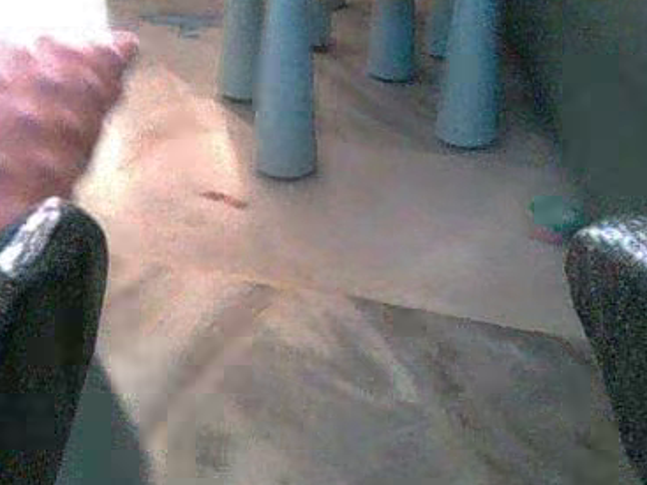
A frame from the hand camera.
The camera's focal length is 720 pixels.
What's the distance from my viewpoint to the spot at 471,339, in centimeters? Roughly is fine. 72 centimeters
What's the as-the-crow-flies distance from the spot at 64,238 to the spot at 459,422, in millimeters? 604 millimeters
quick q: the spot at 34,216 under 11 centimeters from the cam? yes
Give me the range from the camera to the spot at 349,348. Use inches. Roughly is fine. 28 inches
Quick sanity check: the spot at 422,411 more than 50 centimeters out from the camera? yes
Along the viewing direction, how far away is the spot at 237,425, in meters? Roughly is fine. 0.64 meters
